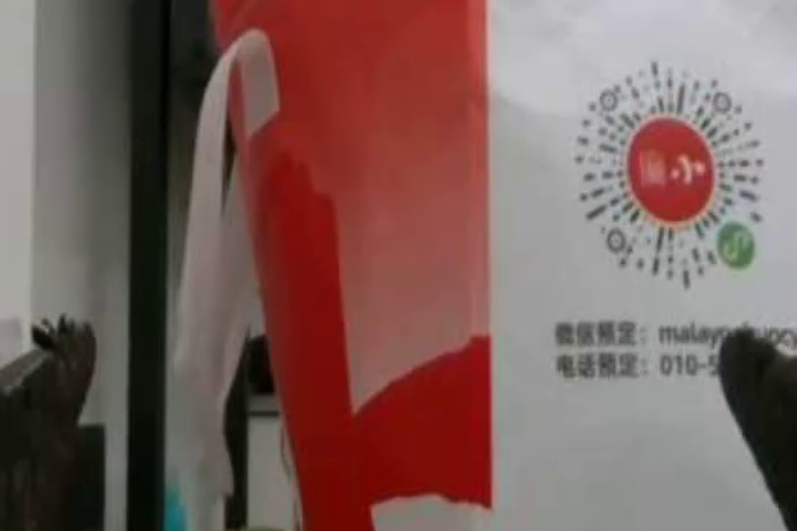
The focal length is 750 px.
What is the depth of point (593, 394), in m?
0.179
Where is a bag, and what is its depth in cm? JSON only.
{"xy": [550, 110], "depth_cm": 19.1}
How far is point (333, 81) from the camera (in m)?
0.228
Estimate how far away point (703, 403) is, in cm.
17.4
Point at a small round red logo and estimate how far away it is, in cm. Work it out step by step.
Location: (672, 164)
Edge pixels: (628, 170), (715, 170)
Size in the image = 715 − 628 = 87 px
Physical size ≈ 2.1 cm
Depth = focal length × physical size ÷ size in the image = 750 × 2.1 ÷ 87 = 18.1 cm
